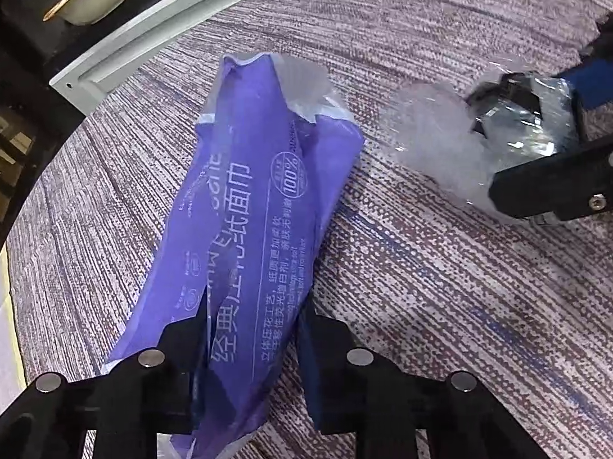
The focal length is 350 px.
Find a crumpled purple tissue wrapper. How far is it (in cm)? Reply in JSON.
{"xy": [255, 194], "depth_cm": 11.3}
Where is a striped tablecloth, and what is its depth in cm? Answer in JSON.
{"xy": [424, 307], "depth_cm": 10.9}
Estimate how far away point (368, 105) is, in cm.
16.3
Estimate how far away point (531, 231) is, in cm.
9.9
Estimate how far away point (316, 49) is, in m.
0.20
